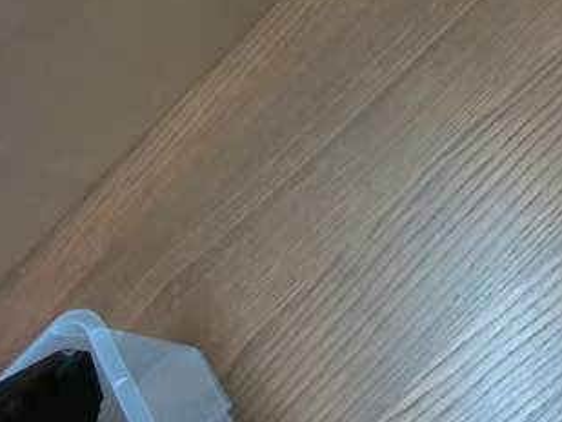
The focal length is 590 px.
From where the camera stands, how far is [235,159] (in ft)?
1.92

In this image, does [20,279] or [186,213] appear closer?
[186,213]

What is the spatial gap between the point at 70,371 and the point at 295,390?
1.385 ft

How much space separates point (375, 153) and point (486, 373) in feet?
0.67

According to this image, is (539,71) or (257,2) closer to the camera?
(539,71)

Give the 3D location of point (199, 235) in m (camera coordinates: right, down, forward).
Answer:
(-0.076, 0.023, 0.586)

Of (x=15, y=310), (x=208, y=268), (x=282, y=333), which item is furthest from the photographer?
(x=15, y=310)

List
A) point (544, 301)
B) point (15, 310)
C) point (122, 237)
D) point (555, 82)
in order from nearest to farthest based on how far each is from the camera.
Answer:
point (544, 301), point (555, 82), point (122, 237), point (15, 310)

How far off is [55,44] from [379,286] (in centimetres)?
34.0

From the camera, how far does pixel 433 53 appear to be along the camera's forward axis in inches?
19.89

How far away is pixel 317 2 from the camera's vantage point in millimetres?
582

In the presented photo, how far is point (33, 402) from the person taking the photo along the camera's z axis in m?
0.09

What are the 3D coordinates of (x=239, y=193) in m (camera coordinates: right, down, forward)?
(-0.038, -0.017, 0.574)

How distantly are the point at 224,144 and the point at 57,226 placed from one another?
22.0cm

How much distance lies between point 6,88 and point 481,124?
1.318ft

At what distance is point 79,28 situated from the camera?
20.56 inches

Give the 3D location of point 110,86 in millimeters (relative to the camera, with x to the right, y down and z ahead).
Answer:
(-160, -119, 583)

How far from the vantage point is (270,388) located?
20.16 inches

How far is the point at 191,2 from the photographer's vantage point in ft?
1.83

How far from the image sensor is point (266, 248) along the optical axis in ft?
1.79

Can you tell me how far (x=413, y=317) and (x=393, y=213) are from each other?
0.285 feet

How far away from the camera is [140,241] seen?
0.62m

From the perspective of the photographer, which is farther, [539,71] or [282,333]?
[282,333]
